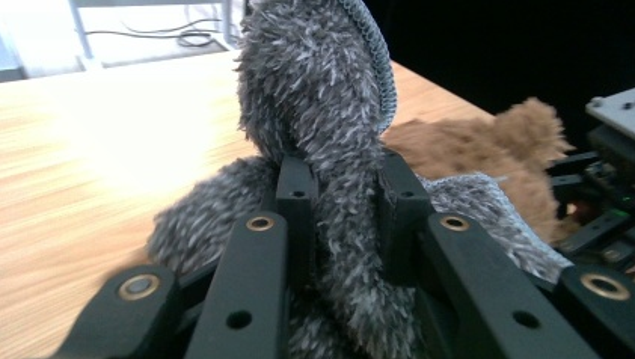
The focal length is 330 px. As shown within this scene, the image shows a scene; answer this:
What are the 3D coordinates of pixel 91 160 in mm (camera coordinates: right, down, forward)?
(-204, -17, 294)

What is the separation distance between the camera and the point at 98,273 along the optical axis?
219mm

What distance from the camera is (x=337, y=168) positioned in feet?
0.32

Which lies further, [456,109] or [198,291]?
[456,109]

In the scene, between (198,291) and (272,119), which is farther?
(272,119)

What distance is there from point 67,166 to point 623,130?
1.394ft

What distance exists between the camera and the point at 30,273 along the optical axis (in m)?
0.21

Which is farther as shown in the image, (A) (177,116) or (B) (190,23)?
(B) (190,23)

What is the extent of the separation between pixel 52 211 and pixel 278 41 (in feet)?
0.83

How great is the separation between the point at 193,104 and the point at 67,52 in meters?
1.74

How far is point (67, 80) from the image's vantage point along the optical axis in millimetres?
383

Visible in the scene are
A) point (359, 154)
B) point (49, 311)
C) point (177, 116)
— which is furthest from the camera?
point (177, 116)

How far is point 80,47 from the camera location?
1596mm

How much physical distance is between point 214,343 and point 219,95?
1.322ft

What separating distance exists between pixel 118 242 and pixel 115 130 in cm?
14.5

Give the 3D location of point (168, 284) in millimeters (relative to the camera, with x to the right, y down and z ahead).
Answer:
(-27, 19, 59)

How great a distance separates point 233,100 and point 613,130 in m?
0.37

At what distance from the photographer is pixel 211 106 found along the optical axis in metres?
0.39

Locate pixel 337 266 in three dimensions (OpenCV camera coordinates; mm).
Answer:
(5, 23, 87)

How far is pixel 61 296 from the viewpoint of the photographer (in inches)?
8.05

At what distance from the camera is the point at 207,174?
30.5 centimetres

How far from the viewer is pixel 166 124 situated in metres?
0.35

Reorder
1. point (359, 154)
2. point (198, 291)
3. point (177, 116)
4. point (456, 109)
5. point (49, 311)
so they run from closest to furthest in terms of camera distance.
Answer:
point (198, 291) → point (359, 154) → point (49, 311) → point (177, 116) → point (456, 109)
